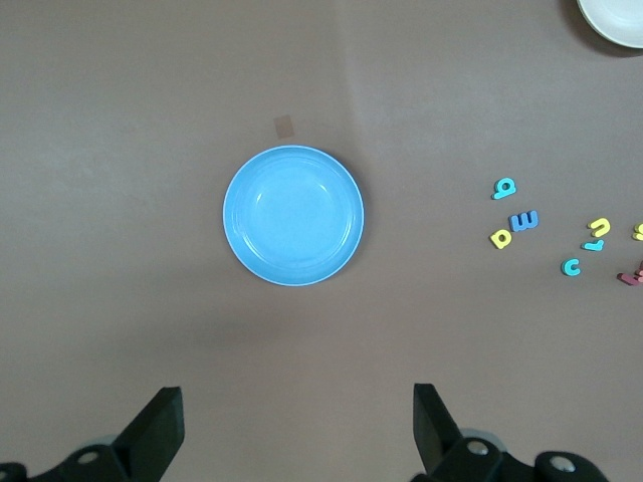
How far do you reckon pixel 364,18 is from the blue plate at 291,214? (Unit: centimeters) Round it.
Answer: 29 centimeters.
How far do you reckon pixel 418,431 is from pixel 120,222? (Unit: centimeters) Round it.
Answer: 57 centimeters.
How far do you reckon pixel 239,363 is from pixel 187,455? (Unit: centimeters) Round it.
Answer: 19 centimeters.
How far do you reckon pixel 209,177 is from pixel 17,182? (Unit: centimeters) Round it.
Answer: 29 centimeters.
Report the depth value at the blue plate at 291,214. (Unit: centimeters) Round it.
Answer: 57 centimeters.
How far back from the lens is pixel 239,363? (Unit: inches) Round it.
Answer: 24 inches.
